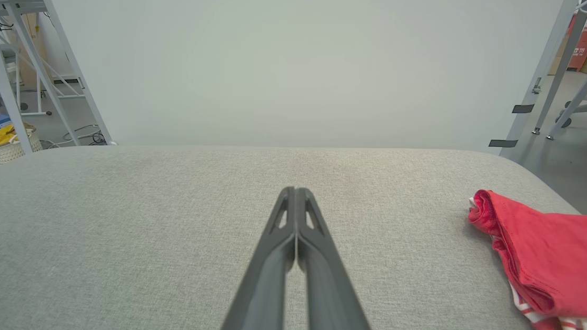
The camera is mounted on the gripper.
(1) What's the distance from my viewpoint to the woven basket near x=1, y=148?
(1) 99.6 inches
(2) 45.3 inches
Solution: (2) 45.3 inches
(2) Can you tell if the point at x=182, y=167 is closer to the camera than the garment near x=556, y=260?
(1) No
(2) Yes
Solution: (1) No
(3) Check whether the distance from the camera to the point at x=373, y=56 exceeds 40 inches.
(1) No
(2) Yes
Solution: (1) No
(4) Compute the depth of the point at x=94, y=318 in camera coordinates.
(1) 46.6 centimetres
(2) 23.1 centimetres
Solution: (2) 23.1 centimetres
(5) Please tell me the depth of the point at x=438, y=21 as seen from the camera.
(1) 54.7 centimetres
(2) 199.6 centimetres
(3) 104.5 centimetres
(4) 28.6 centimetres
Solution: (1) 54.7 centimetres
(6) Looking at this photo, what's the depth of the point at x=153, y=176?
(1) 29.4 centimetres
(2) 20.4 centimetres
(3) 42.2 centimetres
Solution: (3) 42.2 centimetres
